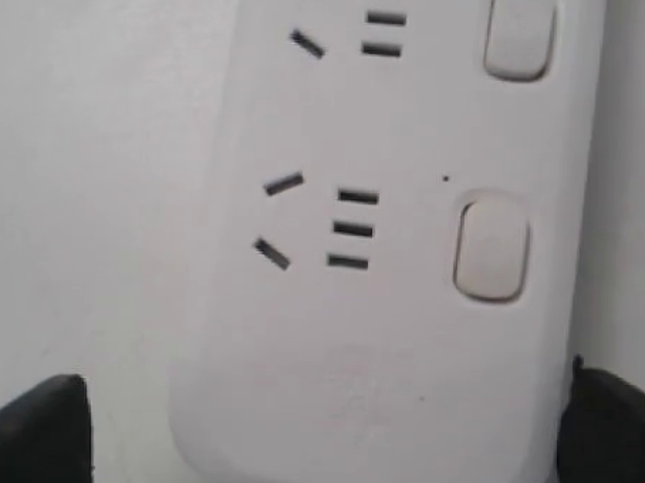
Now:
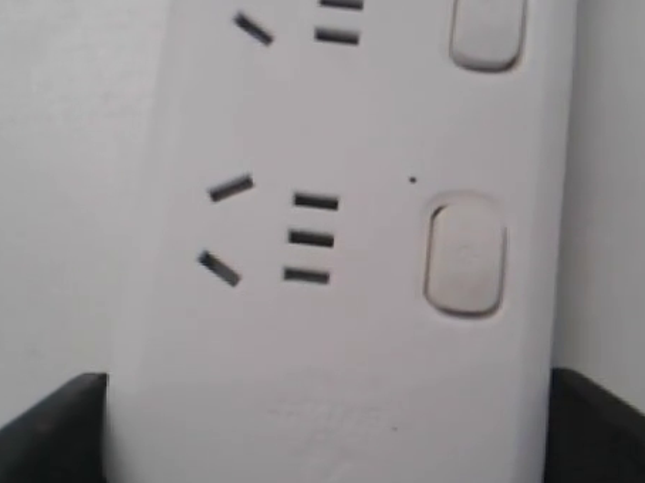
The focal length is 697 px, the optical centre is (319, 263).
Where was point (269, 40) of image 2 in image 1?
[321, 53]
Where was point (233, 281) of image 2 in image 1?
[284, 265]
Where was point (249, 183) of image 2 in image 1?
[300, 180]
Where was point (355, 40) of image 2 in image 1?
[398, 53]
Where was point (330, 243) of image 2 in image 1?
[369, 233]
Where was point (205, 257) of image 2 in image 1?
[259, 243]
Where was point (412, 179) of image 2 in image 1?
[445, 178]
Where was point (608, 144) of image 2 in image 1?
[640, 148]
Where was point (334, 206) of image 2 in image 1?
[374, 201]
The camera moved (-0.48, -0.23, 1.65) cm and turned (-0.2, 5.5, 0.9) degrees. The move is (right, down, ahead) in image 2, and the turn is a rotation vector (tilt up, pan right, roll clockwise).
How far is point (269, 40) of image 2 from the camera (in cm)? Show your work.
Match in image 1: (321, 53)
Lens distortion: small
Without the rotation = (321, 53) rotated by (0.2, -5.5, -0.9) degrees = (251, 50)
Shift in x = 251 − 269 = -18 px
Pixels from centre = 251 − 319 = -68 px
Depth = (focal length × move right − pixels from centre × move ahead) / shift = (697 × (-0.48) − (-68) × 1.65) / (-18) = (-334.56 − (-112.2)) / (-18) = -222.36 / (-18) = 12.4 cm
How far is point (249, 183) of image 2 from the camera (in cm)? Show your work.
Match in image 1: (300, 180)
Lens distortion: small
Without the rotation = (300, 180) rotated by (0.2, -5.5, -0.9) degrees = (231, 178)
Shift in x = 231 − 249 = -18 px
Pixels from centre = 231 − 319 = -88 px
Depth = (focal length × move right − pixels from centre × move ahead) / shift = (697 × (-0.48) − (-88) × 1.65) / (-18) = (-334.56 − (-145.2)) / (-18) = -189.36 / (-18) = 10.5 cm
